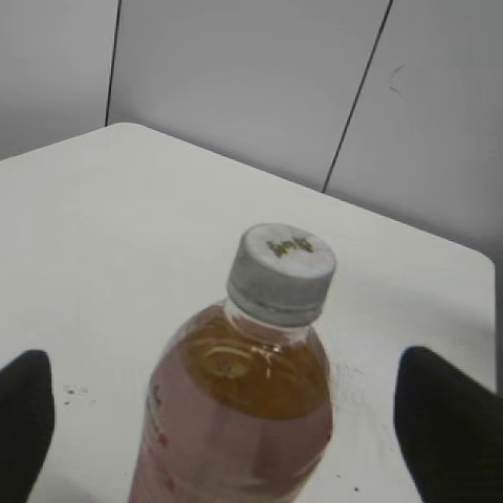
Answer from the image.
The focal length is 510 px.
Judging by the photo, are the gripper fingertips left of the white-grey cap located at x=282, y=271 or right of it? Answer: left
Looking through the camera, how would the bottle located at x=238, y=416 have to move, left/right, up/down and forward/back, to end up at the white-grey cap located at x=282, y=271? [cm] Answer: right 1.2 cm / up 4.3 cm / back 0.8 cm
